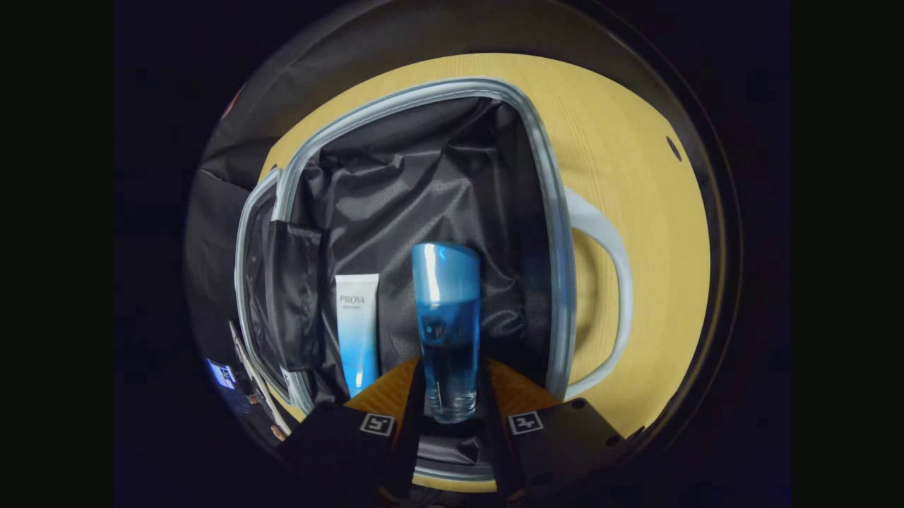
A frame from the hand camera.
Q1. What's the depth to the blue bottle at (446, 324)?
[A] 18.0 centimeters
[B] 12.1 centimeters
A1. B

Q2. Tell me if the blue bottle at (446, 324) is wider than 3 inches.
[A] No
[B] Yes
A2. A

